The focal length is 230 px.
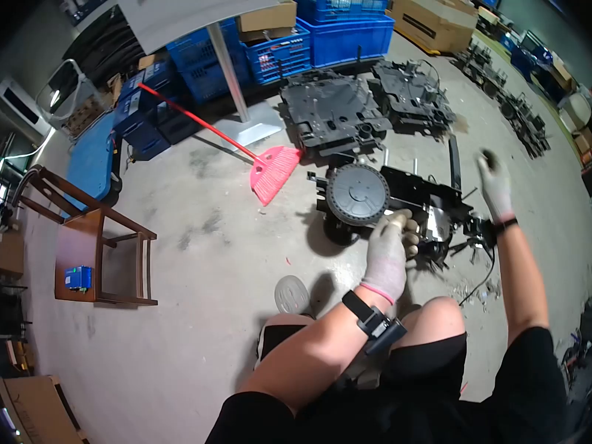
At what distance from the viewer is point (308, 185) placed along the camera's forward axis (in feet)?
3.344

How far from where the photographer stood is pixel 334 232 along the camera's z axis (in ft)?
2.919

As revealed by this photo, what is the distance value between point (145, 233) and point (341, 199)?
0.909 m

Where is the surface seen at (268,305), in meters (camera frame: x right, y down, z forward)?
(-0.111, 0.334, 0.864)

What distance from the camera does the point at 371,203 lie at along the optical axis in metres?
0.552

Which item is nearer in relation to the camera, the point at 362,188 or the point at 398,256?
the point at 398,256

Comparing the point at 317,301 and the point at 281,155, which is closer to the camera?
the point at 317,301

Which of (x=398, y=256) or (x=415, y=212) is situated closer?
(x=398, y=256)

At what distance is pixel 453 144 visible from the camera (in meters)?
0.573

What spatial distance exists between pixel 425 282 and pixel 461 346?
1.778ft

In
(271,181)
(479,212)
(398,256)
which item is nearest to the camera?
(398,256)

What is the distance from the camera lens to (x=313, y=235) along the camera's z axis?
0.926 metres

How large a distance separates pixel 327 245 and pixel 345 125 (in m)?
0.518

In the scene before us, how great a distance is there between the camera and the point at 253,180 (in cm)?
98.6

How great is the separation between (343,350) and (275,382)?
0.105m

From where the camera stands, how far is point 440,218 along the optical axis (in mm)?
545

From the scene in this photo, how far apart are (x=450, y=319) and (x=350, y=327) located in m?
0.259

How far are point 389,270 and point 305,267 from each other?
2.096 feet

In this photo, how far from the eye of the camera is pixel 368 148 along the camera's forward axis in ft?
3.449

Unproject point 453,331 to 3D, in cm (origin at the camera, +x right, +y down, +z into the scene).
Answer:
(32.6, 21.9, 34.2)

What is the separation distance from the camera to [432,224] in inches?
21.50

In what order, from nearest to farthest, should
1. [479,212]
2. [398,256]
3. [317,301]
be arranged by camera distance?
[398,256] → [479,212] → [317,301]

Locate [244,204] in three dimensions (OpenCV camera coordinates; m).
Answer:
(-0.233, -0.080, 1.009)
